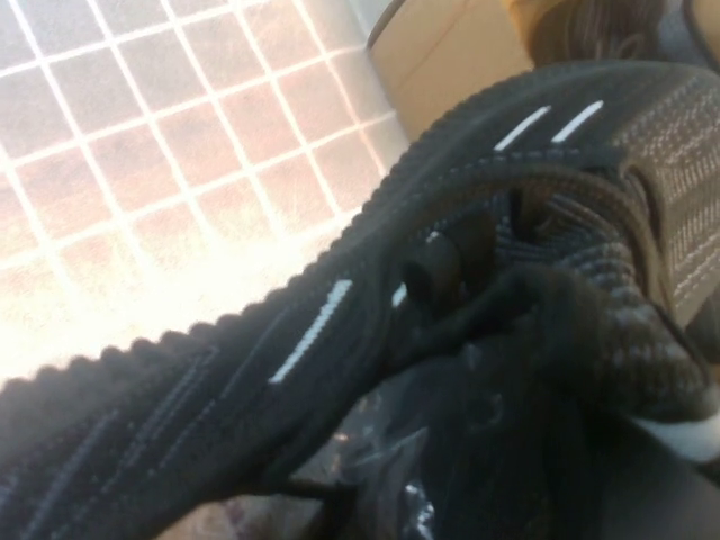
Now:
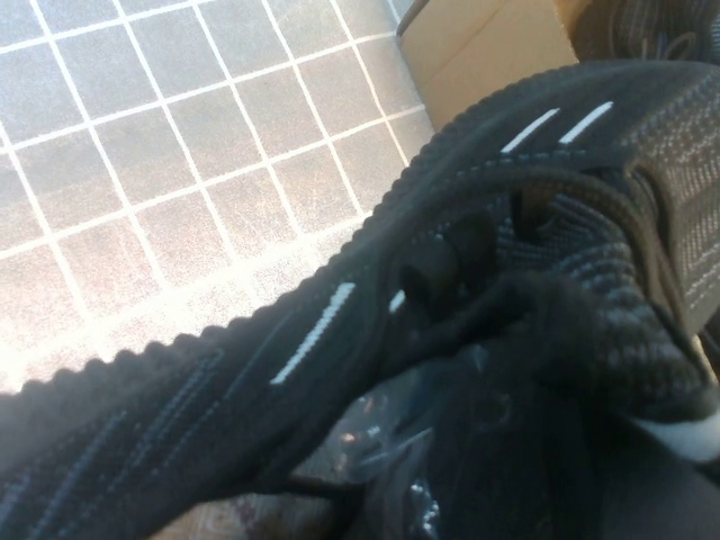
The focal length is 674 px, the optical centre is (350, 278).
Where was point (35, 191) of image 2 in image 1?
[33, 205]
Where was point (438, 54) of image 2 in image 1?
[405, 65]
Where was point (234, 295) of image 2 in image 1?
[222, 297]
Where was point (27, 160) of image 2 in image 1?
[24, 176]
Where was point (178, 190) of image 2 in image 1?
[166, 200]
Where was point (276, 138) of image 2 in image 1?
[256, 148]
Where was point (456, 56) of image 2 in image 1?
[422, 66]
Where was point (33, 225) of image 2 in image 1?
[30, 237]
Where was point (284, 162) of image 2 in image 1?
[265, 170]
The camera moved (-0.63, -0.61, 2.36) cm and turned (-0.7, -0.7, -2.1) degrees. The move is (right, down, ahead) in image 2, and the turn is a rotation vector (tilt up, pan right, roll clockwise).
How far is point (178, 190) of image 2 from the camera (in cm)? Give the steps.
Same point in image 1: (166, 200)
Lens distortion: small
With the camera's turn undone = (166, 200) rotated by (0.7, 0.7, 2.1) degrees = (178, 185)
Disparity in y = 185 - 190 = -5 px, too small to triangulate
Depth ≈ 35.7 cm
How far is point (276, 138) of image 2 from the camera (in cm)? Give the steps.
Same point in image 1: (256, 148)
Lens distortion: small
With the camera's turn undone = (256, 148) rotated by (0.7, 0.7, 2.1) degrees = (269, 136)
Disparity in x = 269 - 276 = -7 px, too small to triangulate
Depth ≈ 38.1 cm
